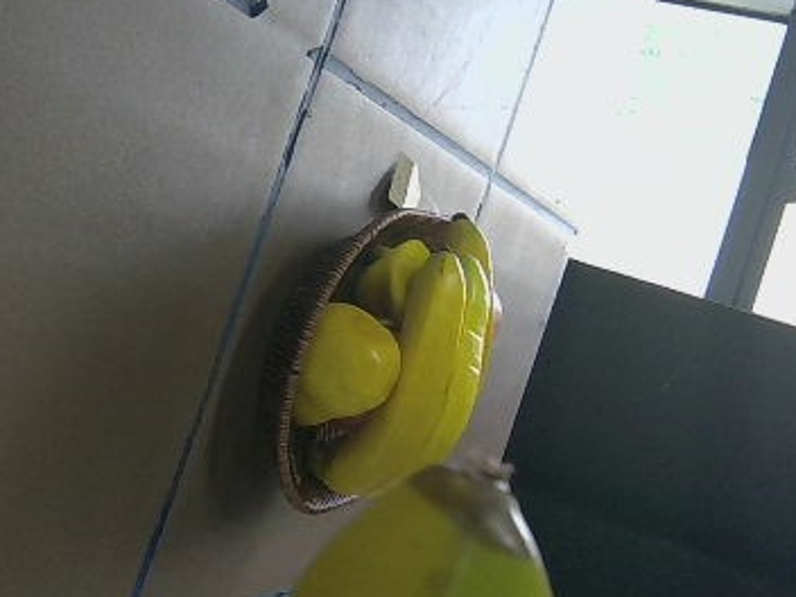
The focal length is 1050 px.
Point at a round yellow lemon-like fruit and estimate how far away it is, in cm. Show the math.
Pixel: (351, 360)
Opposite edges: (334, 416), (368, 315)
Size in the image = √((368 - 334)² + (416 - 315)²) = 107 px
Real size ≈ 6.8 cm
Distance = focal length × real size / size in the image = 1050 × 6.8 / 107 = 66.7 cm
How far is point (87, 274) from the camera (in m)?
0.53
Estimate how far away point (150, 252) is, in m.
0.57
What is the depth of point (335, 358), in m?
0.67
